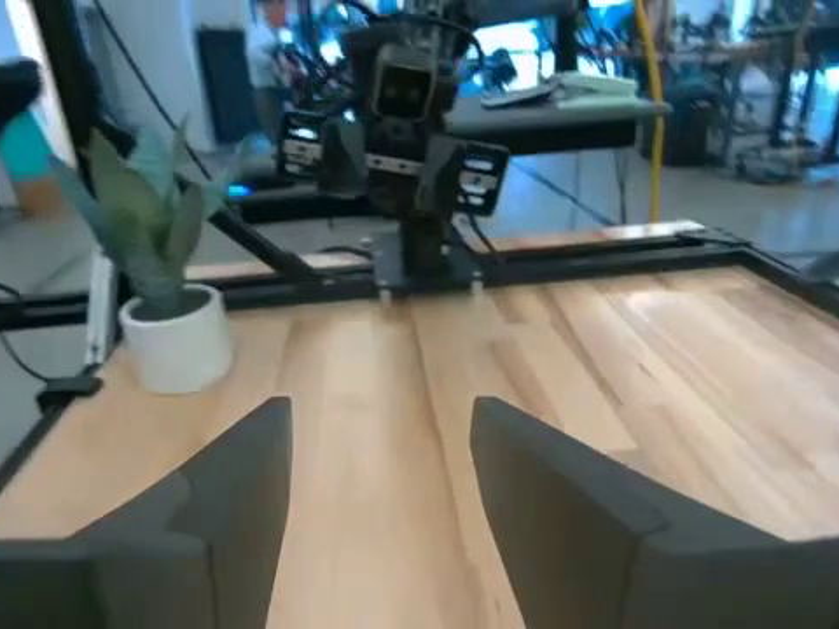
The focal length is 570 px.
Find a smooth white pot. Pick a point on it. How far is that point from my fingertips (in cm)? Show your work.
Where the fingertips would meet: pixel (391, 412), depth ≈ 10.9 cm
Smooth white pot: pixel (179, 348), depth ≈ 50.7 cm
Ahead = object depth - fingertip depth = 50.7 - 10.9 = 39.8 cm
Right of the fingertips ≈ -15.1 cm
Down from the fingertips ≈ 1.1 cm
Total distance = √(ahead² + right² + down²) = √(39.8² + (-15.1)² + 1.1²) = 42.6 cm
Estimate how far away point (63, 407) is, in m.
0.528
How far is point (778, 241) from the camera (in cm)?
264.2
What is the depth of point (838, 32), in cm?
334.3
